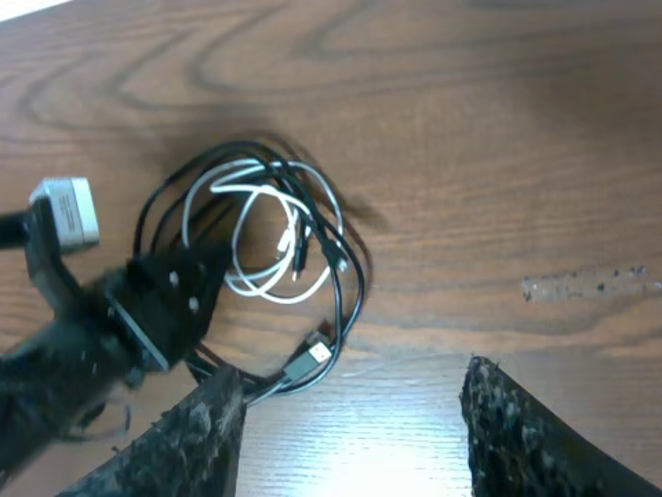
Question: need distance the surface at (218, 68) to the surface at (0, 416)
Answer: 11.8 inches

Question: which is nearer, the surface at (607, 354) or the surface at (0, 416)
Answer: The surface at (0, 416)

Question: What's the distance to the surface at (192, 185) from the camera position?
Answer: 15.2 inches

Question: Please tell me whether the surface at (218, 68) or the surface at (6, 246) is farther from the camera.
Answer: The surface at (218, 68)

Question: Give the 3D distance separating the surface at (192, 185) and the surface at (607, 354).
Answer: 13.2 inches

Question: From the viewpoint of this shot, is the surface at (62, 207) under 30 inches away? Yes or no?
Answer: Yes

